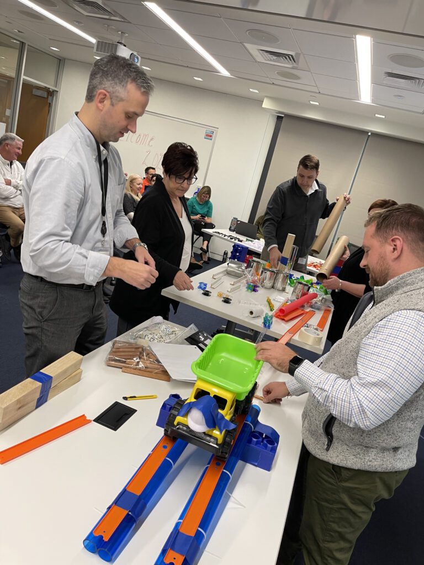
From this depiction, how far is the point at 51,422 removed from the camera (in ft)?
3.95

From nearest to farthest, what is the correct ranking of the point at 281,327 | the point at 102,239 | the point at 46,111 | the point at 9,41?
the point at 102,239, the point at 281,327, the point at 9,41, the point at 46,111

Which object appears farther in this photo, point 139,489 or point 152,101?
point 152,101

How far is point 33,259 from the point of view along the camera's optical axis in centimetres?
138

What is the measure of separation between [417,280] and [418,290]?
42 mm

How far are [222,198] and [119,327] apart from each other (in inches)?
248

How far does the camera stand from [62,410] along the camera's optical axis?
1.27 metres

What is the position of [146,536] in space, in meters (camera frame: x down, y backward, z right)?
(0.58, -0.93, -0.15)

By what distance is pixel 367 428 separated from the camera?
111cm

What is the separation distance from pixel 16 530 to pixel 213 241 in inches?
309

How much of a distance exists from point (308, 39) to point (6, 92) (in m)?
6.60

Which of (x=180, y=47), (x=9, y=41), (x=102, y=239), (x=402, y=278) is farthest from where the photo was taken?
(x=9, y=41)

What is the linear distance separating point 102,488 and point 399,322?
868 millimetres

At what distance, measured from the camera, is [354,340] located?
126 centimetres

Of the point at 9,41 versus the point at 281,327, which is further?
the point at 9,41

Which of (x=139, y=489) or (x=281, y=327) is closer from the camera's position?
(x=139, y=489)

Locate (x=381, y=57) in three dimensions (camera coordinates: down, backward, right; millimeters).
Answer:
(-2075, -3791, 1557)

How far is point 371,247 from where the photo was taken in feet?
4.30

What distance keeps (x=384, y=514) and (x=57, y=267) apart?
247 centimetres

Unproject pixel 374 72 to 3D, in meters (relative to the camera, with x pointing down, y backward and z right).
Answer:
(-2.16, -4.23, 1.67)

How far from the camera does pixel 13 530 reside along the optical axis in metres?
0.87

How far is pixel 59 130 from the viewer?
1479mm

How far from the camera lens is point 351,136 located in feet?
23.2
